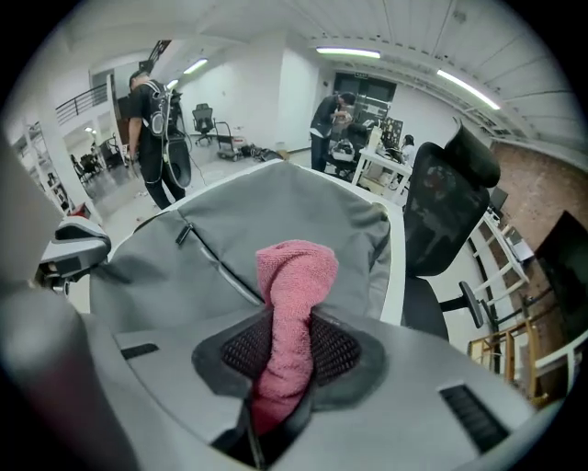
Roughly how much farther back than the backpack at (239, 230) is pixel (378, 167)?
179.0 cm

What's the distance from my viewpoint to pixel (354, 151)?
191.8 cm

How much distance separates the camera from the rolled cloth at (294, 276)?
9.0 cm

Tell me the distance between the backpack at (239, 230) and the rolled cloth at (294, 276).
13.0 cm

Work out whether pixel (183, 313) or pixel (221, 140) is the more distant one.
pixel (221, 140)

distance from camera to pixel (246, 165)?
254.3 cm

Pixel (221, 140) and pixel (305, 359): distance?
359.3 cm

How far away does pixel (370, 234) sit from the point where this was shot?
20.8 cm

